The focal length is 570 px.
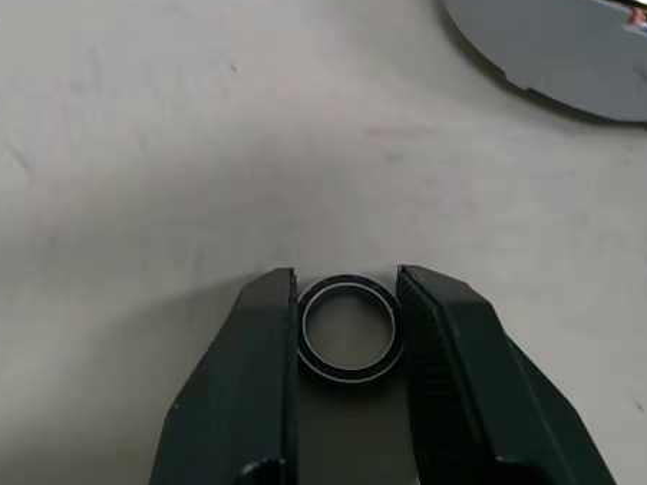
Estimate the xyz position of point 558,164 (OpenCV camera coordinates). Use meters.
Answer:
(0.050, -0.017, 0.123)

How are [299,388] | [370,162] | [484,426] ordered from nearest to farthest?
[484,426], [299,388], [370,162]

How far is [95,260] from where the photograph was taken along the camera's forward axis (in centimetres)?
10.6

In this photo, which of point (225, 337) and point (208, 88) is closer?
point (225, 337)

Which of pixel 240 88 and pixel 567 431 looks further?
pixel 240 88

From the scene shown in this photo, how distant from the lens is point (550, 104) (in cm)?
13.2

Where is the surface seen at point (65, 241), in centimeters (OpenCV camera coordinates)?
(-5.0, 0.0, 10.8)

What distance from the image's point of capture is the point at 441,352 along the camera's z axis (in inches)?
2.88

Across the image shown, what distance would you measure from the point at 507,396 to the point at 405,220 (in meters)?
0.054

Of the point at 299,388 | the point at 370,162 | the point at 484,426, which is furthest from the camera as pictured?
the point at 370,162

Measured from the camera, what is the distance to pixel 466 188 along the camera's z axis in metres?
0.119

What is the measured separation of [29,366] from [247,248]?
4.4 cm

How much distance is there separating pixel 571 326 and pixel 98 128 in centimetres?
10.4

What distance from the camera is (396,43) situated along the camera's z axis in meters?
0.141

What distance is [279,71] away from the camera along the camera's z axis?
0.135 m

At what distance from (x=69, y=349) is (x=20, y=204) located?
3.5cm

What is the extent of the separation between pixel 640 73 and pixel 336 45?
0.067 m

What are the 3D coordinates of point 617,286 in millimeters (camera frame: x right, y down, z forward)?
(55, 8, 108)

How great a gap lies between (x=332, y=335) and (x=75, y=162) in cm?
6.6

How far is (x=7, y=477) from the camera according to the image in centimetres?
8.6

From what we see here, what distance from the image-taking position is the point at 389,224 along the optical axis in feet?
0.372

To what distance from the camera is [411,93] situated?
0.434 ft

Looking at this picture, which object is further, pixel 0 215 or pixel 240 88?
pixel 240 88
